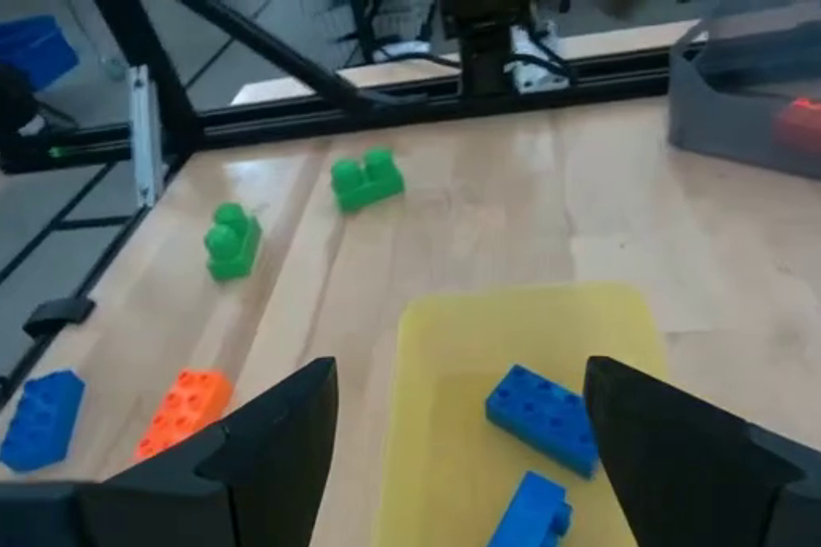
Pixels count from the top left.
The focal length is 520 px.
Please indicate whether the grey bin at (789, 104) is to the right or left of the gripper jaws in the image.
right

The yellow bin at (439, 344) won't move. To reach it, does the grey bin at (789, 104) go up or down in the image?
down

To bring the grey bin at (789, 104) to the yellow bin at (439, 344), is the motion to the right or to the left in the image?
left

